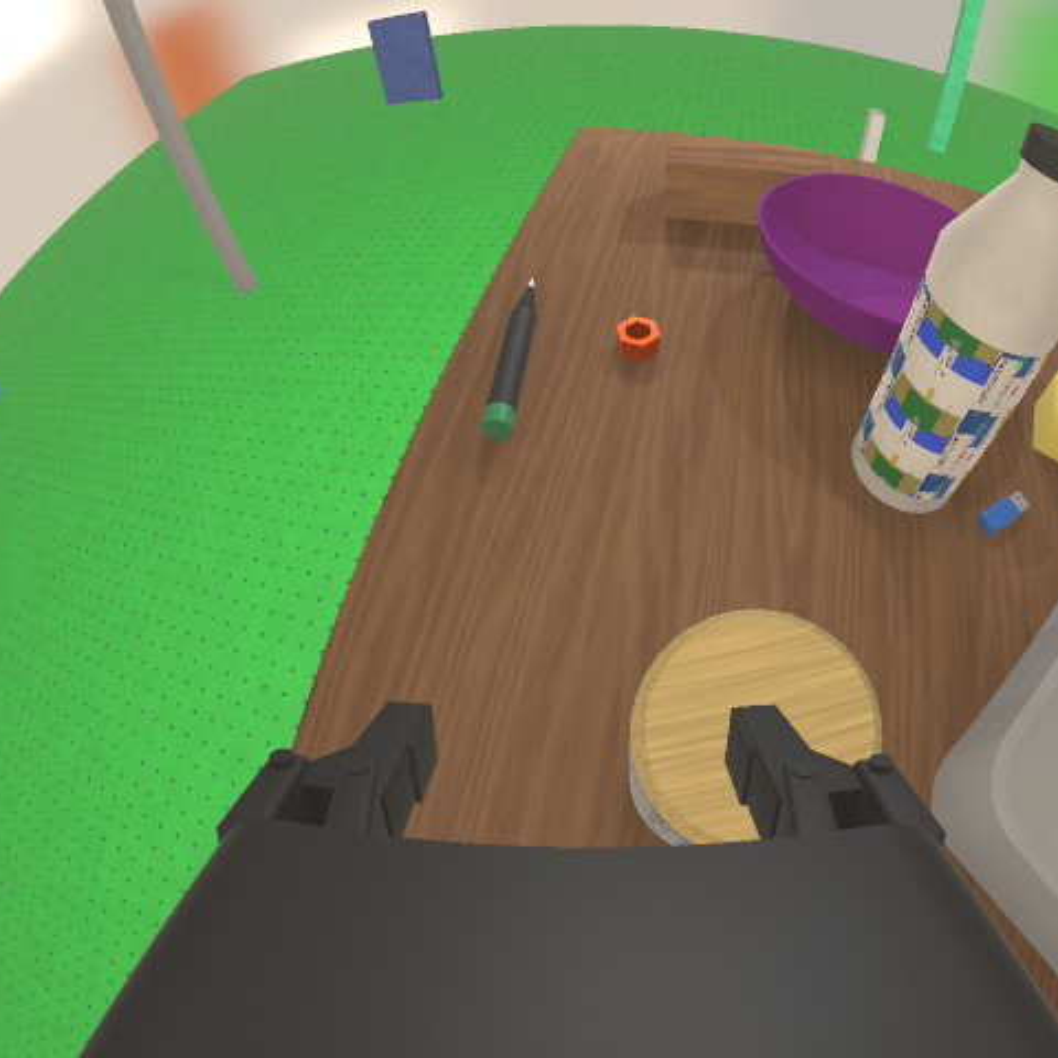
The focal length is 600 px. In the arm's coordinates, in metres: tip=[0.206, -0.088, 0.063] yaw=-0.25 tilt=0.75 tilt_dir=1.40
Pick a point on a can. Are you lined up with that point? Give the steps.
Can: pixel (704, 699)
Where the gripper would land, going straight down: (605, 792)
Gap right in the image ≈ 0.031 m
Gap up in the image ≈ 0.016 m
Image right, in the arm's axes = (cos(yaw), sin(yaw)) = (cos(-0.25), sin(-0.25)) = (0.969, -0.247)
Image up, in the arm's axes = (-sin(yaw), cos(yaw)) = (0.247, 0.969)
Move = gap right * image right + gap up * image up = 0.031 * (0.969, -0.247) + 0.016 * (0.247, 0.969) = (0.034, 0.008) m
Target = tip + move = (0.206, -0.088) + (0.034, 0.008) = (0.240, -0.080) m
Distance to move = sqrt(0.034^2 + 0.008^2) = 0.035 m
Lined up (within 0.02 m)? 0.035 >= 0.02, so no
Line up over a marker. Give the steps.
Marker: pixel (510, 369)
Where the gripper would land, going straight down: (605, 792)
Gap right in the image ≈ -0.054 m
Gap up in the image ≈ 0.237 m
Image right, in the arm's axes = (cos(yaw), sin(yaw)) = (cos(-0.25), sin(-0.25)) = (0.969, -0.247)
Image up, in the arm's axes = (-sin(yaw), cos(yaw)) = (0.247, 0.969)
Move = gap right * image right + gap up * image up = -0.054 * (0.969, -0.247) + 0.237 * (0.247, 0.969) = (0.006, 0.243) m
Target = tip + move = (0.206, -0.088) + (0.006, 0.243) = (0.212, 0.155) m
Distance to move = sqrt(0.006^2 + 0.243^2) = 0.243 m
Already lined up (within 0.02 m)? 0.243 >= 0.02, so no
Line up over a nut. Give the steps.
Nut: pixel (638, 331)
Where the gripper would land, going straight down: (605, 792)
Gap right in the image ≈ 0.025 m
Gap up in the image ≈ 0.280 m
Image right, in the arm's axes = (cos(yaw), sin(yaw)) = (cos(-0.25), sin(-0.25)) = (0.969, -0.247)
Image up, in the arm's axes = (-sin(yaw), cos(yaw)) = (0.247, 0.969)
Move = gap right * image right + gap up * image up = 0.025 * (0.969, -0.247) + 0.280 * (0.247, 0.969) = (0.093, 0.265) m
Target = tip + move = (0.206, -0.088) + (0.093, 0.265) = (0.299, 0.177) m
Distance to move = sqrt(0.093^2 + 0.265^2) = 0.281 m
Already lined up (within 0.02 m)? 0.281 >= 0.02, so no
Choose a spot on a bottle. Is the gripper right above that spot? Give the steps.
Bottle: pixel (977, 329)
Where the gripper would land, going straight down: (605, 792)
Gap right in the image ≈ 0.157 m
Gap up in the image ≈ 0.148 m
Image right, in the arm's axes = (cos(yaw), sin(yaw)) = (cos(-0.25), sin(-0.25)) = (0.969, -0.247)
Image up, in the arm's axes = (-sin(yaw), cos(yaw)) = (0.247, 0.969)
Move = gap right * image right + gap up * image up = 0.157 * (0.969, -0.247) + 0.148 * (0.247, 0.969) = (0.189, 0.105) m
Target = tip + move = (0.206, -0.088) + (0.189, 0.105) = (0.395, 0.017) m
Distance to move = sqrt(0.189^2 + 0.105^2) = 0.216 m
Lined up (within 0.02 m)? 0.216 >= 0.02, so no
